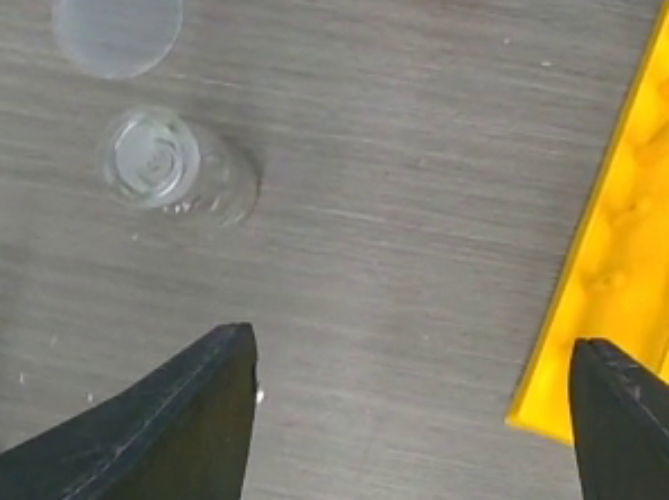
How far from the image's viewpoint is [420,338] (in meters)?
0.408

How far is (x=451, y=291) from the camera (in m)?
0.408

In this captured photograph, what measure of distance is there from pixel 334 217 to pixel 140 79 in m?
0.116

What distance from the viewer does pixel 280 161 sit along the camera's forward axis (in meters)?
0.425

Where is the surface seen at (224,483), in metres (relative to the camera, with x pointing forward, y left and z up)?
(0.132, 0.016, -0.034)

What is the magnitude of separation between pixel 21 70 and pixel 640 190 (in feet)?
0.990

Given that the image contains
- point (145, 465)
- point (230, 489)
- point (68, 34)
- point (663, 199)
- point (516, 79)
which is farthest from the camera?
point (68, 34)

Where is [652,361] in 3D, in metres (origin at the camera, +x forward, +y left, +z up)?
(0.372, -0.138, -0.049)

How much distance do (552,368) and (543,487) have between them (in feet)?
0.187

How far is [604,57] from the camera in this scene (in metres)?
0.407

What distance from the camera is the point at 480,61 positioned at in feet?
1.361

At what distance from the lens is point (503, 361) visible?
402mm

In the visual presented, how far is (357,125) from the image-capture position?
0.421m

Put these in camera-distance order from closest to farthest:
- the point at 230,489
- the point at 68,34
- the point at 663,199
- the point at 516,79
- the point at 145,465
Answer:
the point at 145,465, the point at 230,489, the point at 663,199, the point at 516,79, the point at 68,34

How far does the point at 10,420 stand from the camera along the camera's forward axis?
43.2 cm

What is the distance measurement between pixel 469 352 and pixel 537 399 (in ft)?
0.128

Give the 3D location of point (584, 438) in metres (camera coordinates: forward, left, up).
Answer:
(0.132, -0.038, -0.029)

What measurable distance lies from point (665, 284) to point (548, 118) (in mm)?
95

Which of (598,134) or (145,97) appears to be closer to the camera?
(598,134)

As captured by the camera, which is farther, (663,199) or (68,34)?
(68,34)

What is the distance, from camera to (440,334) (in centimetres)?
40.7

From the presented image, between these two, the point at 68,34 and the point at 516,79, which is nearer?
the point at 516,79

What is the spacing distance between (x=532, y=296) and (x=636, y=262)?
0.164ft
